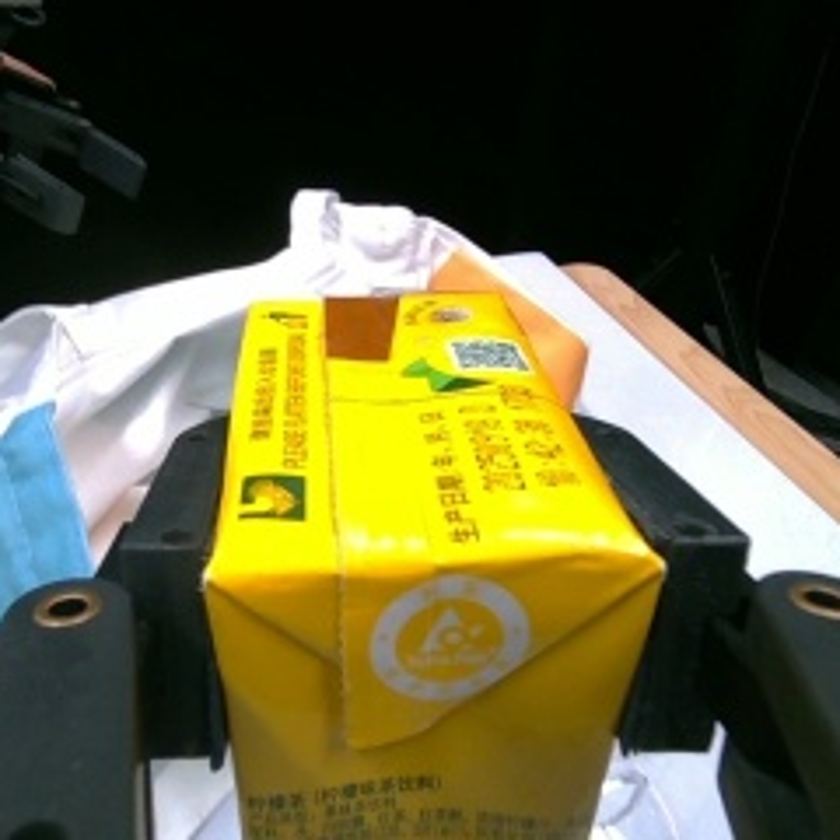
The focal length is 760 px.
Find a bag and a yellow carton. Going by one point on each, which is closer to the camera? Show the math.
Bag: at (82, 383), depth ≈ 37.7 cm
Yellow carton: at (432, 579), depth ≈ 6.9 cm
Compare the depths: 6.9 < 37.7
Closer: yellow carton
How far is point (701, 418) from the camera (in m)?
0.459
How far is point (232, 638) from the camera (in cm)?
7.1
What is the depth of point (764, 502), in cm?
40.1
